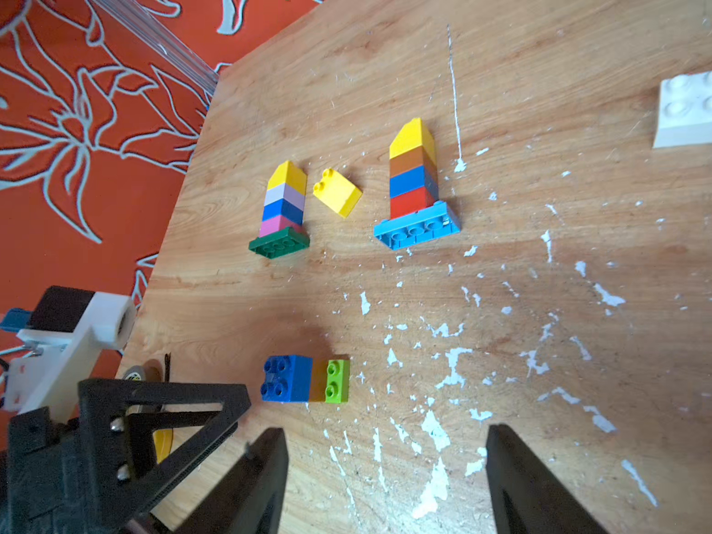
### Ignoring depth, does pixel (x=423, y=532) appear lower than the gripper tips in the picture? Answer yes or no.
Yes

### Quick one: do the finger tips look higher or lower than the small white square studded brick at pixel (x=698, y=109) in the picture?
Lower

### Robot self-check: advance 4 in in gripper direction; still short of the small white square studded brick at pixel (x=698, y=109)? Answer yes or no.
Yes

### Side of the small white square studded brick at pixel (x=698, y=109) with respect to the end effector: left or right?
right

